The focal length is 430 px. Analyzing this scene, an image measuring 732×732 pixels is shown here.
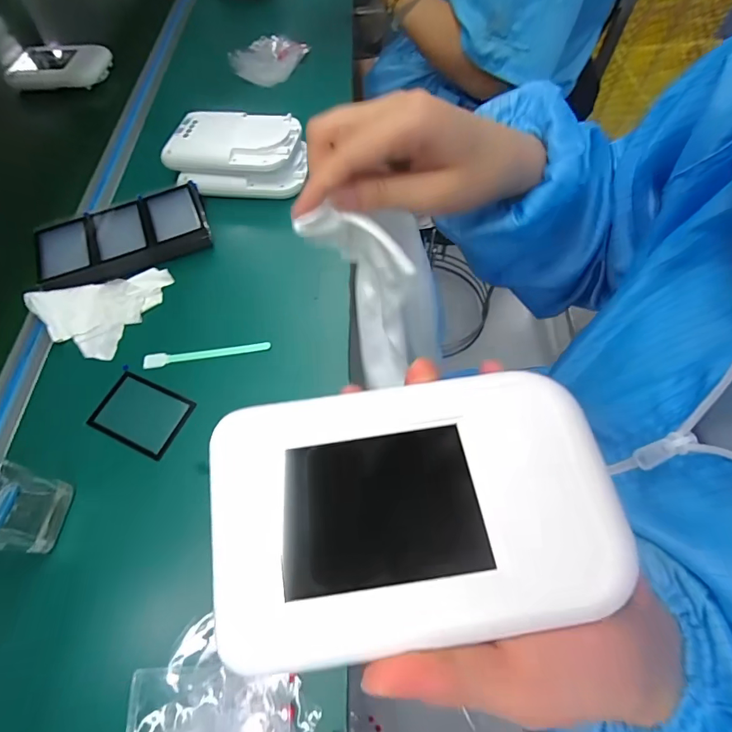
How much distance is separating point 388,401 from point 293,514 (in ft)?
0.20

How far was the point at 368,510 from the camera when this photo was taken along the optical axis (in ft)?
0.55

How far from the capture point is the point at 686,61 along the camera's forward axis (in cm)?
86.0

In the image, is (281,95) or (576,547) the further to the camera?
(281,95)

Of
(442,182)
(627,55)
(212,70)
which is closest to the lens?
(442,182)

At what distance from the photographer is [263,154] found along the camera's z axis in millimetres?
468

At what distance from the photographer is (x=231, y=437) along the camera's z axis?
173mm

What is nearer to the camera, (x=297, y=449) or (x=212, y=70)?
(x=297, y=449)

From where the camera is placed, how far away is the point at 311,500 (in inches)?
6.59

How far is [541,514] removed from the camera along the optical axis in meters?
0.17

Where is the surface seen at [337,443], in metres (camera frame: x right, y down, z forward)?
(-0.012, 0.031, 0.173)

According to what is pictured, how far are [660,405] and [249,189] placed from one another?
1.478 feet

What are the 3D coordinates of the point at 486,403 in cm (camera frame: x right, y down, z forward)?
(4.9, 1.6, 18.7)

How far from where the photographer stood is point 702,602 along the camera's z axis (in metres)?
0.20

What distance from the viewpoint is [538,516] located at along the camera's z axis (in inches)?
6.84

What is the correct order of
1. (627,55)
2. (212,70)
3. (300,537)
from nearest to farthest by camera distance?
(300,537) < (212,70) < (627,55)

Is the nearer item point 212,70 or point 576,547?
point 576,547

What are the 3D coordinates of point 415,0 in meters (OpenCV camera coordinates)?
(0.062, -0.481, 0.558)

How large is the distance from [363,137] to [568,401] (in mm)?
159

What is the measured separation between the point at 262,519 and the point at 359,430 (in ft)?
0.17

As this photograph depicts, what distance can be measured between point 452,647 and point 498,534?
41mm

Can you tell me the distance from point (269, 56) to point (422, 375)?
2.274 feet

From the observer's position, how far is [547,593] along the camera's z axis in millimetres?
158
